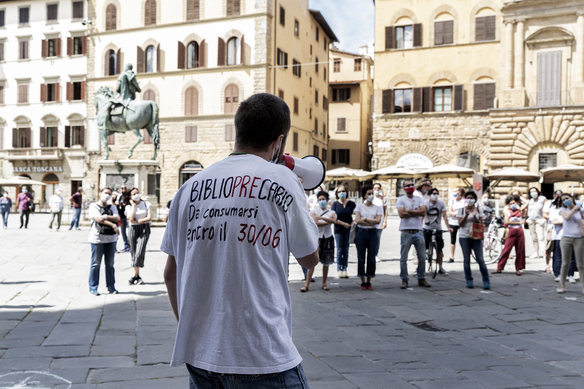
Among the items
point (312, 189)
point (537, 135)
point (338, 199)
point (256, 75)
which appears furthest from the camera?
point (256, 75)

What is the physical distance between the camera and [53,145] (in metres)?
41.5

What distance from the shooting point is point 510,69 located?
1128 inches

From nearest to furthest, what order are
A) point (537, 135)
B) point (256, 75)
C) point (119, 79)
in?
point (119, 79)
point (537, 135)
point (256, 75)

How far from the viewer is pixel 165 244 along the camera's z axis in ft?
7.38

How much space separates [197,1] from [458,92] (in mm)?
16732

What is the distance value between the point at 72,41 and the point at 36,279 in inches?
1386

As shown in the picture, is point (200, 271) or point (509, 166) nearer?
point (200, 271)

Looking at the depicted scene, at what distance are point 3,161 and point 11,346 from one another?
136 feet

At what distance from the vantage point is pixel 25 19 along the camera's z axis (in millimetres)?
42562

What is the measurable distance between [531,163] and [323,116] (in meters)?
20.3

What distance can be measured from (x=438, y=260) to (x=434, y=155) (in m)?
21.3

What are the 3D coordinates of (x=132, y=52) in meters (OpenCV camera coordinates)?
(-10.04, -8.93, 37.59)

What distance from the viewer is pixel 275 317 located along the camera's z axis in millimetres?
1973

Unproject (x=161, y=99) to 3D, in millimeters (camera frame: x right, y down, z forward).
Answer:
(-8048, -5897, 36938)

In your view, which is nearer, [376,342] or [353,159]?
[376,342]

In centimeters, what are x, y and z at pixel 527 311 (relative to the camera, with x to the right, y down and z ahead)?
(297, 149, 755)

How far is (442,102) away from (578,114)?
6.55 metres

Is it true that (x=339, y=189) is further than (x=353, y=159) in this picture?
No

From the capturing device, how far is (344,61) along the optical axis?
51.8 meters

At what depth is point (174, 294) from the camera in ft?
7.43

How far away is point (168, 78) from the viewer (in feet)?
121

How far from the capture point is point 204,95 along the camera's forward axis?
3606 cm
